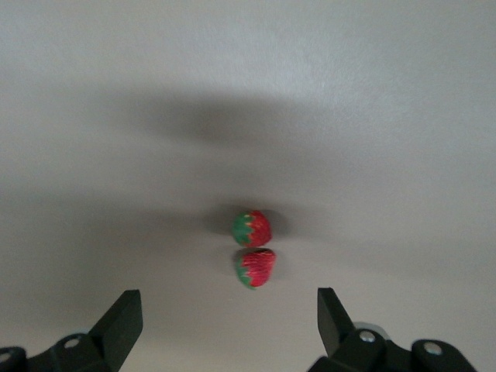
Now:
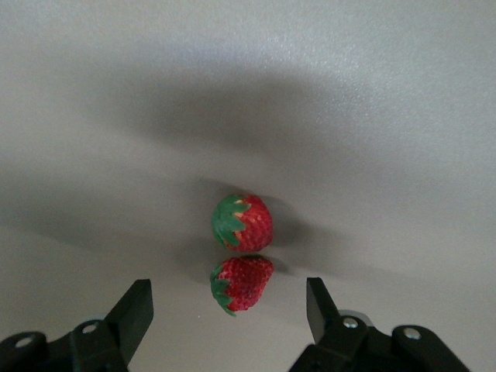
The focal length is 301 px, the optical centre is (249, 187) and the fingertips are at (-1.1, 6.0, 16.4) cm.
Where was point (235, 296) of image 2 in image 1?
[253, 276]
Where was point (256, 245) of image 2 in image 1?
[262, 241]
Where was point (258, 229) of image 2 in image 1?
[262, 231]
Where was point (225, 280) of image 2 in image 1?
[244, 267]
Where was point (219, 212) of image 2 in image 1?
[235, 224]
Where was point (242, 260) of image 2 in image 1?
[255, 254]
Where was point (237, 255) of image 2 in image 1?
[251, 250]
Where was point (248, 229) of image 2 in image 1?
[256, 232]
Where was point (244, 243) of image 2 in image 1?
[254, 241]
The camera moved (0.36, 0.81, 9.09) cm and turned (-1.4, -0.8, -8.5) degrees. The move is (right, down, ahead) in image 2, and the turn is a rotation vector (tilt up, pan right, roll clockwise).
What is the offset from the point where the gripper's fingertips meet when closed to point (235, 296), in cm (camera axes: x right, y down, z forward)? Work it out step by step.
In image 1: (253, 276)
Lens distortion: small
Corrected for the turn = (253, 276) rotated by (1.4, 0.8, 8.5) degrees = (245, 268)
Parallax in y = 268 − 296 = -28 px
Pixels from centre = 268 − 187 = 81 px
Depth = (focal length × move down − pixels from centre × move ahead) ÷ parallax = (301 × 0.81 − 81 × 9.09) ÷ (-28) = (243.81 − 736.29) ÷ (-28) = -492.48 ÷ (-28) = 17.6 cm
Right of the camera = (x − centre x) × depth ÷ focal length = (235 − 249) × 17.6 ÷ 301 = -0.8 cm
Down from the camera = (y − centre y) × depth ÷ focal length = (296 − 187) × 17.6 ÷ 301 = 6.4 cm
Offset = (right, down, depth) − fingertips = (-0.8, 6.4, 17.6) − (-1.1, 6.0, 16.4) = (0.3, 0.4, 1.2) cm
Between the fingers? maybe
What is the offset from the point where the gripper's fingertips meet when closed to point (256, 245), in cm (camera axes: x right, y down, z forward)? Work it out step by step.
In image 1: (262, 241)
Lens distortion: small, but there's too little parallax to triangulate reliably
Estimated depth ≈ 16.5 cm
Right of the camera = (x − centre x) × depth ÷ focal length = (256 − 249) × 16.5 ÷ 301 = 0.4 cm
Down from the camera = (y − centre y) × depth ÷ focal length = (245 − 187) × 16.5 ÷ 301 = 3.2 cm
Offset = (right, down, depth) − fingertips = (0.4, 3.2, 16.5) − (-1.1, 6.0, 16.4) = (1.5, -2.8, 0.1) cm
Between the fingers? no
